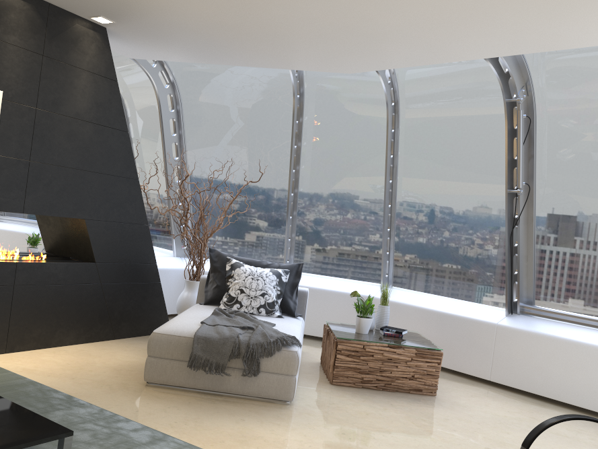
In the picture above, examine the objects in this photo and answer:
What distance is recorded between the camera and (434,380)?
17.3ft

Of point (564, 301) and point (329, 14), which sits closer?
point (329, 14)

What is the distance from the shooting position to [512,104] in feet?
18.8

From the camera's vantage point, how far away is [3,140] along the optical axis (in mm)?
4689

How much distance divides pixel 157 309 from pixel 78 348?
110cm

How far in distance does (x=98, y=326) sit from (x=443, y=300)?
368 cm

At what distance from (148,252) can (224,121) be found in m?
2.13

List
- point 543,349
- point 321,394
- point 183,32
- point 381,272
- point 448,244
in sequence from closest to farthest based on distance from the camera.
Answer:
point 321,394, point 183,32, point 543,349, point 448,244, point 381,272

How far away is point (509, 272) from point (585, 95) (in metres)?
1.83

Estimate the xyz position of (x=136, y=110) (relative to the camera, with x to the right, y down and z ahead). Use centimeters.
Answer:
(-190, -134, 703)

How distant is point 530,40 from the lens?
4336mm

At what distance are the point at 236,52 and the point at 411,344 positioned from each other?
3.16 m

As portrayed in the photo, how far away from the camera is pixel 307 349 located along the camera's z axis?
6.59 meters

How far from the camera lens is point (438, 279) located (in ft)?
22.9

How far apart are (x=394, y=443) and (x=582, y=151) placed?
3.35m

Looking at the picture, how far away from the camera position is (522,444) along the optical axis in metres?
2.71

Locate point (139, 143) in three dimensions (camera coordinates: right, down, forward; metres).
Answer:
(-1.90, -0.96, 7.11)

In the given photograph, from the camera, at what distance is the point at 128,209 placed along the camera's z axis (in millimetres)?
5857

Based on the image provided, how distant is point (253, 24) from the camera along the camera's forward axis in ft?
15.7

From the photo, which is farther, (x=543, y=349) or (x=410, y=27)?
(x=543, y=349)

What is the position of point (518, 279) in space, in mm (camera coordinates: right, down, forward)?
(2218, 551, 6022)

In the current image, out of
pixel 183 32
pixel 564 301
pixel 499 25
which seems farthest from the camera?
pixel 564 301

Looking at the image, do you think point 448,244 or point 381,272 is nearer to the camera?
point 448,244
